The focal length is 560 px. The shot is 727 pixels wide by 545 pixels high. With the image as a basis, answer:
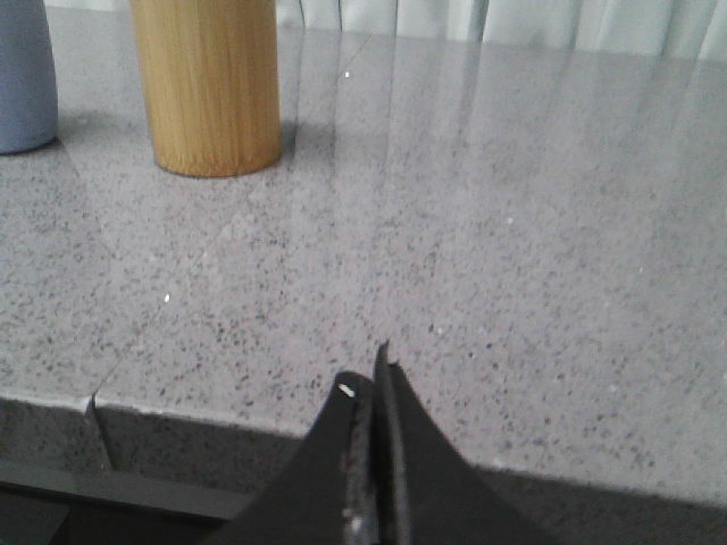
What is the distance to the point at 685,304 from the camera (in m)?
0.250

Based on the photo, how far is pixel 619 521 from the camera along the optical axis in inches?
6.90

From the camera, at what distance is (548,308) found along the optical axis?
0.244 m

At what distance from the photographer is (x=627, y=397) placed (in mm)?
201

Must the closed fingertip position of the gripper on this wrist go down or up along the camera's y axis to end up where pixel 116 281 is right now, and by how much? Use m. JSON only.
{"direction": "up", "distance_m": 0.022}

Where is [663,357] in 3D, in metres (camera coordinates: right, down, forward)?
(0.119, 0.038, 0.220)

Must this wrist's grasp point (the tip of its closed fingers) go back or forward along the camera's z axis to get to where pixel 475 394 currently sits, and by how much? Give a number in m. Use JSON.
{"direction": "forward", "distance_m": 0.082}

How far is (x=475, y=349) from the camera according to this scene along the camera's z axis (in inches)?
8.61

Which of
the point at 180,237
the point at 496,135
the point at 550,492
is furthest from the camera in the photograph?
the point at 496,135

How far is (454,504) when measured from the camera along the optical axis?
0.224 ft

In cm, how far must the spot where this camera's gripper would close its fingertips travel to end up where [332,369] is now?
9.1

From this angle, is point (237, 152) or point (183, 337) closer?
point (183, 337)

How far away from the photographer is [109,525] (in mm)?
218

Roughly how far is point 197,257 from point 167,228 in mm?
33

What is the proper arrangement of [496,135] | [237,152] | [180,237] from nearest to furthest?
1. [180,237]
2. [237,152]
3. [496,135]

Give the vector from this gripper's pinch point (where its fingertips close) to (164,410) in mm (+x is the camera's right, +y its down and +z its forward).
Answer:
(-68, 18, 70)

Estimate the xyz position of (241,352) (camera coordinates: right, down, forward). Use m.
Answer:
(-0.045, 0.035, 0.212)

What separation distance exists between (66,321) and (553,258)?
0.724 feet

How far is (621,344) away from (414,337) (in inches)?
3.27

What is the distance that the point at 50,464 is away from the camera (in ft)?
0.670

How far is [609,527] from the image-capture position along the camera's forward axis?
17.7cm

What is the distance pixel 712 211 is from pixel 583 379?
18.8 centimetres

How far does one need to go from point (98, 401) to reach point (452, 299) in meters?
0.144

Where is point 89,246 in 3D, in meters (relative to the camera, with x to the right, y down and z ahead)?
(-0.129, -0.006, 0.269)

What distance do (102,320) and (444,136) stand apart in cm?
28.0

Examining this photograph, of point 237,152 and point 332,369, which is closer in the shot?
point 332,369

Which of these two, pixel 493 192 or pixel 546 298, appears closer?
pixel 546 298
